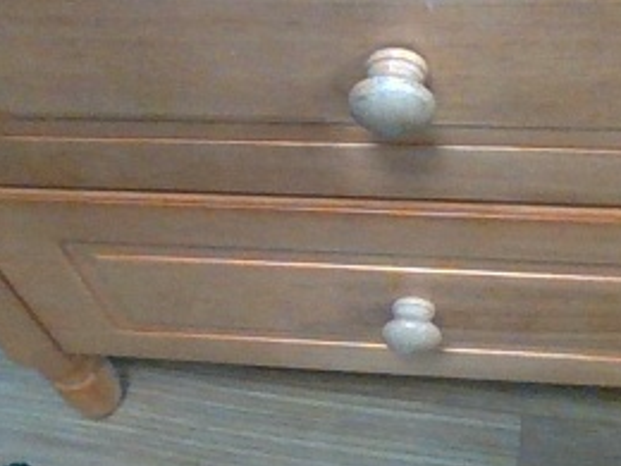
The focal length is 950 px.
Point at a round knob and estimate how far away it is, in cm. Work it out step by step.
Pixel: (390, 99)
Edges: (391, 48), (391, 137)
Apparent size = 137 - 48 = 89 px
Real size ≈ 2.5 cm
Depth = focal length · real size / apparent size = 950 · 2.5 / 89 = 26.7 cm
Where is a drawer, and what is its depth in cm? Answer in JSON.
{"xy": [533, 295], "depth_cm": 38.9}
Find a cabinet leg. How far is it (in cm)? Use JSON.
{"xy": [94, 385], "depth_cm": 55.6}
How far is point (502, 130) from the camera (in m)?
0.302
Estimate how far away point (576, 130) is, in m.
0.298
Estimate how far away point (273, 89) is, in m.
0.298
